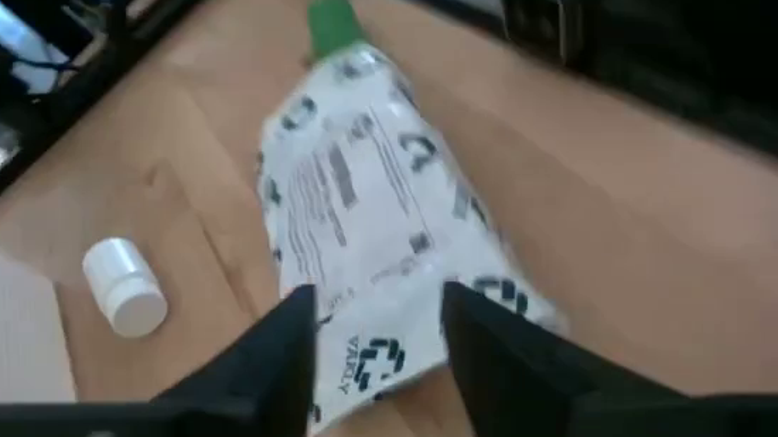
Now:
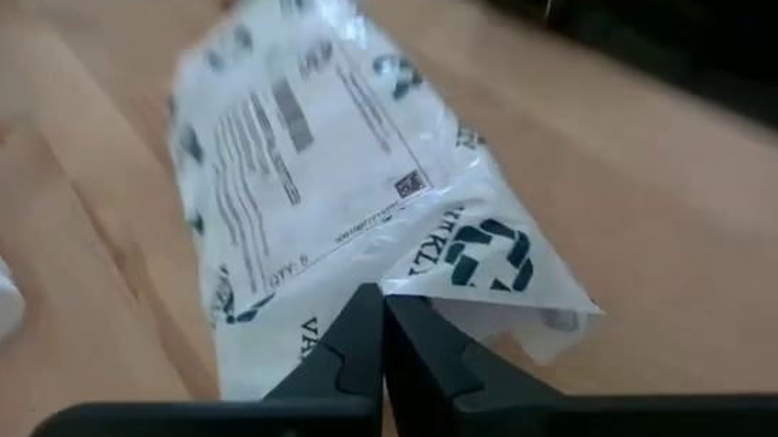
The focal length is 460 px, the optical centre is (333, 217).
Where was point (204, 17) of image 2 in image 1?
[290, 74]
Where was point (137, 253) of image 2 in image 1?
[239, 269]
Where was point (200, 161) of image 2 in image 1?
[278, 205]
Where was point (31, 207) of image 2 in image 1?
[171, 233]
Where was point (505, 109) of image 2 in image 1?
[524, 147]
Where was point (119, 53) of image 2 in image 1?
[229, 108]
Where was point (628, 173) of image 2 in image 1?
[626, 204]
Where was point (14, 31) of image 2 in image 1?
[159, 93]
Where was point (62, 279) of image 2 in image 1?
[191, 287]
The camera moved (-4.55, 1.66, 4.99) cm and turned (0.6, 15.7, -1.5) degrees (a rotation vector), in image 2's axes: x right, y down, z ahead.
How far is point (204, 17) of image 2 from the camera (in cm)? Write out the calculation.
Match in image 1: (290, 74)
Lens distortion: small
Without the rotation = (290, 74) rotated by (-0.6, -15.7, 1.5) degrees = (161, 67)
Shift in y = 67 − 17 = 50 px
Pixels from centre = 67 − 217 = -150 px
Depth = (focal length × move down − pixels from centre × move ahead) ÷ shift = (460 × 1.66 − (-150) × 4.99) ÷ 50 = (763.6 − (-748.5)) ÷ 50 = 1512.1 ÷ 50 = 30.2 cm
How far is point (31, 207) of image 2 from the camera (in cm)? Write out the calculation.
Match in image 1: (171, 233)
Lens distortion: small
Without the rotation = (171, 233) rotated by (-0.6, -15.7, 1.5) degrees = (9, 234)
Shift in y = 234 − 207 = 27 px
Pixels from centre = 234 − 217 = 17 px
Depth = (focal length × move down − pixels from centre × move ahead) ÷ shift = (460 × 1.66 − 17 × 4.99) ÷ 27 = (763.6 − 84.83) ÷ 27 = 678.77 ÷ 27 = 25.1 cm
